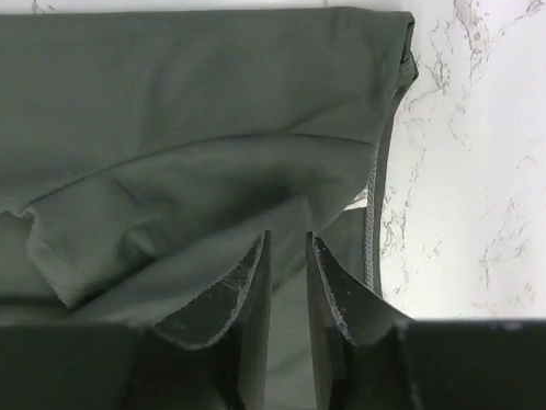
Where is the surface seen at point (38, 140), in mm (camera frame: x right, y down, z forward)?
(-115, -32, 214)

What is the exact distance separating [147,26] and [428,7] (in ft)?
0.508

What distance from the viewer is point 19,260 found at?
227 millimetres

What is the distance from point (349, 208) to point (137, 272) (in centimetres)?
12.3

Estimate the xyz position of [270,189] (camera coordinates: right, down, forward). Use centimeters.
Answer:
(-0.1, -0.9, 23.9)

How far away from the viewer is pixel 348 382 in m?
0.049

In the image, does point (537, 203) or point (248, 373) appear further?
point (537, 203)

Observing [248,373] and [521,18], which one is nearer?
[248,373]

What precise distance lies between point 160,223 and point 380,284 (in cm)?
14.0

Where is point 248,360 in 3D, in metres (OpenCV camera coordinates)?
(-0.004, 0.026, 0.073)

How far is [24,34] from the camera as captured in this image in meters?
0.203

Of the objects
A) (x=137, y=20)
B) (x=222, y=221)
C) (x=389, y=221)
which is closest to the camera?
(x=137, y=20)

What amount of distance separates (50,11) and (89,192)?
0.290ft

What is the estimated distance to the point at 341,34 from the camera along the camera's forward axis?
0.754ft

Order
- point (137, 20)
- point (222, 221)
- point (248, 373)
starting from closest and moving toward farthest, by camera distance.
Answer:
point (248, 373)
point (137, 20)
point (222, 221)

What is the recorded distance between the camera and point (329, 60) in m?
0.232

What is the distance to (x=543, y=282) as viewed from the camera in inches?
11.62

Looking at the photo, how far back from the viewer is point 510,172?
10.63 inches

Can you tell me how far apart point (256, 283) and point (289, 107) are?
150 millimetres

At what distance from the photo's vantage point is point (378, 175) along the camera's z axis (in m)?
0.252

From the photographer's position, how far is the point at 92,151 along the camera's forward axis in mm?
219

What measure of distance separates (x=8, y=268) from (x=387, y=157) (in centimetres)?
21.5
